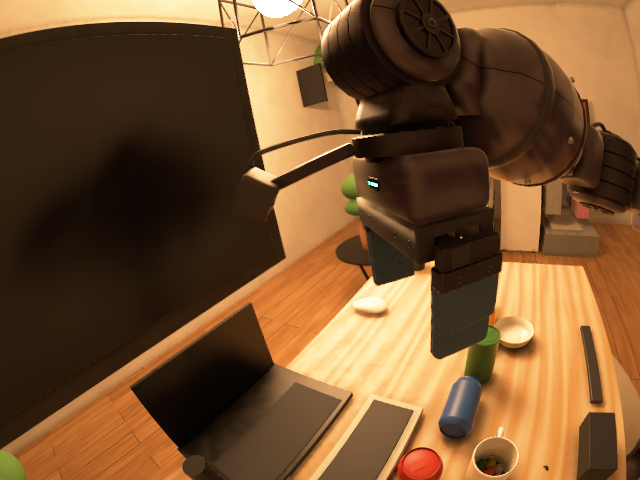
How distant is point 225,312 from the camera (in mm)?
2492

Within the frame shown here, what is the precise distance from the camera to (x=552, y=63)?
0.134m

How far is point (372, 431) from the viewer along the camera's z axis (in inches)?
18.19

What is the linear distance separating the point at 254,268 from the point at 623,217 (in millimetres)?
4276

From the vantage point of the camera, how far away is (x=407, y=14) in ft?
0.359

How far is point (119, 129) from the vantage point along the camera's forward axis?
7.99 inches

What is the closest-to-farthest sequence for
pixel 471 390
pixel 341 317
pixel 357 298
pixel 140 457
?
pixel 471 390 → pixel 341 317 → pixel 357 298 → pixel 140 457

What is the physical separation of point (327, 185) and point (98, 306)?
3692 mm

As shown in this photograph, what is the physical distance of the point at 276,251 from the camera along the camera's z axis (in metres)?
0.383

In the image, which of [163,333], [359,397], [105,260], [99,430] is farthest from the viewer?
[99,430]

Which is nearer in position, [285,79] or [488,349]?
[488,349]

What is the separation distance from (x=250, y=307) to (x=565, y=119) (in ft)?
2.109

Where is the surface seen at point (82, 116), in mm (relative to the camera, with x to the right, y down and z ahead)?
(-199, -104, 172)

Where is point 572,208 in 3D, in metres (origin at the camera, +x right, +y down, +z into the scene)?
(2.538, -0.317, 2.150)

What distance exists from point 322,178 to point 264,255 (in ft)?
11.254

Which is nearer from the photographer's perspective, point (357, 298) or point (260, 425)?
point (260, 425)

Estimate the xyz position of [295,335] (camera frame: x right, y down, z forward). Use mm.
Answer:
(-176, 686, 2017)

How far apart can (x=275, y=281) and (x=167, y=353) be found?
129.7 centimetres

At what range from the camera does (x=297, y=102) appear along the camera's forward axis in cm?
321.7

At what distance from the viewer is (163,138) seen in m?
0.241

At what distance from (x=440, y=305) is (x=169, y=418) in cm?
58.0

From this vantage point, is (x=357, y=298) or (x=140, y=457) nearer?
(x=357, y=298)

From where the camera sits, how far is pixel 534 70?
0.129 meters
